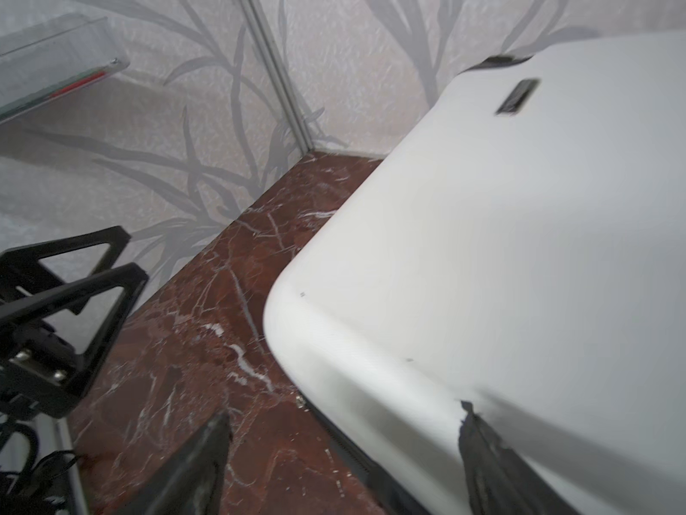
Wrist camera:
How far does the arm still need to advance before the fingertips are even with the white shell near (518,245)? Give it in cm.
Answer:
That'd be 6.6 cm.
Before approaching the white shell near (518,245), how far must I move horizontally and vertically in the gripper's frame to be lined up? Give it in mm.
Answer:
Move the gripper 88 mm to the right and 30 mm up.
